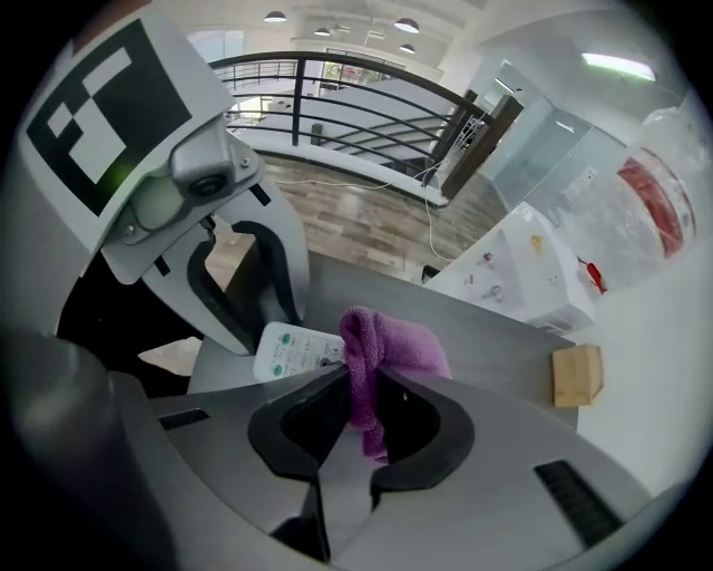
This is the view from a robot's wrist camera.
From this vantage point, how far off is the purple cloth seen at (378, 340)?
(A) 6.8 in
(B) 4.4 in
(C) 1.9 in
(D) 2.9 in

(B)

How far off is the purple cloth seen at (378, 340) from the spot at (368, 383)?
(A) 1.2 in
(B) 2.2 in
(C) 0.6 in

(A)

Is the spot at (345, 286) less than 10 in away from where the picture was taken?
(A) No
(B) Yes

(B)

Compared with the remote seen at (295, 351), is the spot at (334, 211) farther from the camera?
(A) No
(B) Yes

(B)

How far does the spot at (260, 195) lie from the point of view of this shot?
(A) 1.7 in
(B) 3.3 in

(B)

